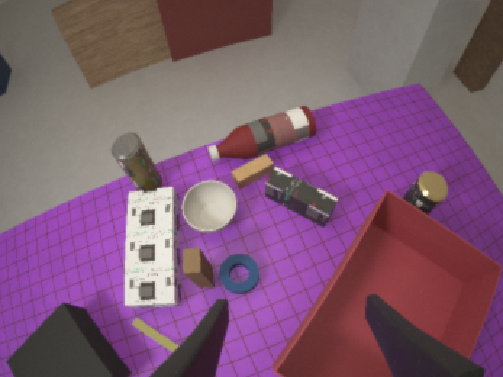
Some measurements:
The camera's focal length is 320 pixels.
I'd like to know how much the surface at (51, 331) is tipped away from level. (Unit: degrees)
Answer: 0
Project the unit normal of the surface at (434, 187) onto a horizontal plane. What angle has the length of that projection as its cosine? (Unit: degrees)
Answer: 89
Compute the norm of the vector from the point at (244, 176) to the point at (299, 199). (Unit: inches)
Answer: 4.4
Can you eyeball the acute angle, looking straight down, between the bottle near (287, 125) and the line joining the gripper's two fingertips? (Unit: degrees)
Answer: 23
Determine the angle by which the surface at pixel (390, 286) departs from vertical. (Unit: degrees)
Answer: 90
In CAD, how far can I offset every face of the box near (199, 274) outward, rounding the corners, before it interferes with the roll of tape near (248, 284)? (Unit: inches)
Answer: 0.5
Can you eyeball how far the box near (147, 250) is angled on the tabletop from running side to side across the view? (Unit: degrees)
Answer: 85
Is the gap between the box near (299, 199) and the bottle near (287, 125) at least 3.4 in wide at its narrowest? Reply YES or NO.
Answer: NO
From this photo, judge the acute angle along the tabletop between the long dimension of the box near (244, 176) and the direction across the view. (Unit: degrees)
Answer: 31
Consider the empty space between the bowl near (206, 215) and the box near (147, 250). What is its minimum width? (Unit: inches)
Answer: 0.7
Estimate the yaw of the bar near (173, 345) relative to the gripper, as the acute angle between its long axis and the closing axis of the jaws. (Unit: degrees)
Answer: 28
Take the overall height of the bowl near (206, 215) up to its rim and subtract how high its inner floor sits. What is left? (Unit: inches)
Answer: 1.7
